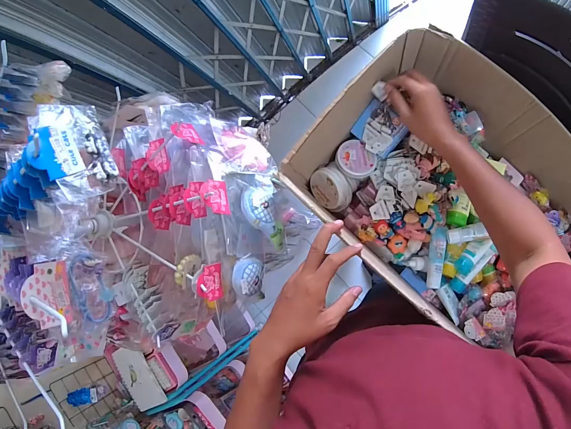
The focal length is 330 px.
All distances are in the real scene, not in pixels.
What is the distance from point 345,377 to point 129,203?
1.334 ft

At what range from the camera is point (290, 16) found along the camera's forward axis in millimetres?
1085

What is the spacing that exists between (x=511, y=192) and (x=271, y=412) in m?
0.427

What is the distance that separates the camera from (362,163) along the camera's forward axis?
0.601m

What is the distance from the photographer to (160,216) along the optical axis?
0.428 metres

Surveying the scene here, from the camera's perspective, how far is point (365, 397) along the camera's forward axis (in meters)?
0.245

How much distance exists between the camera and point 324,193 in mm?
606

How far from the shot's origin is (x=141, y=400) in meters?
0.804

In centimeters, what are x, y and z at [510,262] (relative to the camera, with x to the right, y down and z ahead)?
(29.3, 5.9, 34.8)

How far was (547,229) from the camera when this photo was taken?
30.6 cm

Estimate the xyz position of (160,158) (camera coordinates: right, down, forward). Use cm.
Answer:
(-17.7, -8.0, 42.8)

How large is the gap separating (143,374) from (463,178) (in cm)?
95.2

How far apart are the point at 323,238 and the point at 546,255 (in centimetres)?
28.8

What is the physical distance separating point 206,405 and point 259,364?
1.964ft

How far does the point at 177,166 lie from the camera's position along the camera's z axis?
422 mm

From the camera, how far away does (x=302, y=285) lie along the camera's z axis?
0.398m

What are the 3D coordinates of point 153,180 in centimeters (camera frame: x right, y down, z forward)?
(-19.1, -5.1, 43.7)
